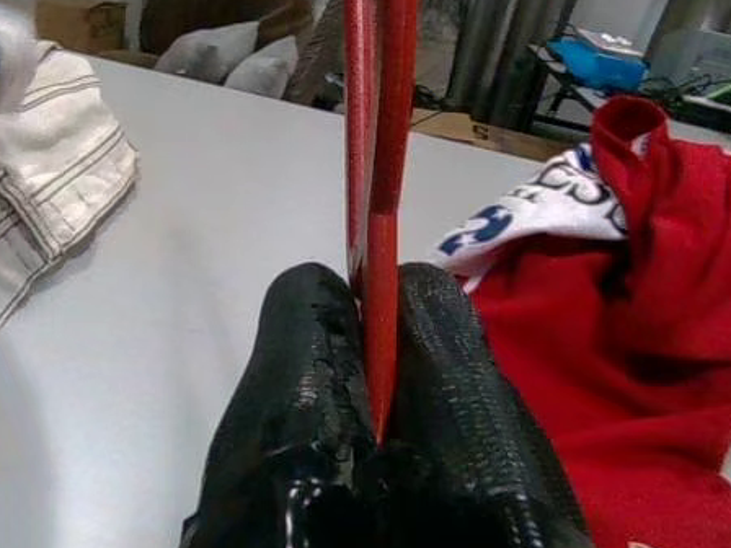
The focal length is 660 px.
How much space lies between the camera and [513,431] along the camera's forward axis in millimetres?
64

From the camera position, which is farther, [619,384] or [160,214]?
[160,214]

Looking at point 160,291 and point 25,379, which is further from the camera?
point 160,291

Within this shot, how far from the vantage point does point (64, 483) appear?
23.1 cm

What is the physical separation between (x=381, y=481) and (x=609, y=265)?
1.021 ft

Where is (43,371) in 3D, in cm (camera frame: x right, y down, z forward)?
(-13.9, 4.2, 28.1)

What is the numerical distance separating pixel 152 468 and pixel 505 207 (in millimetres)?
233

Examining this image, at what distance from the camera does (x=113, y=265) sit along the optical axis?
1.224 feet

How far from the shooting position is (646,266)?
0.994 ft

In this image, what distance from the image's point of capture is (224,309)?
1.178 feet

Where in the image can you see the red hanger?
(376,61)

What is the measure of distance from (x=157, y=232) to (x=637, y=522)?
31.3 centimetres

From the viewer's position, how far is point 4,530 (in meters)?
0.210

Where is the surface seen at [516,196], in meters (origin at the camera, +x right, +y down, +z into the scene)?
(0.084, -0.044, 0.386)

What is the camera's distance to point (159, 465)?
0.821 ft

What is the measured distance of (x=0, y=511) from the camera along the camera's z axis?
0.706 feet

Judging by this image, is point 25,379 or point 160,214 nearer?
point 25,379

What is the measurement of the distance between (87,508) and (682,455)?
230mm
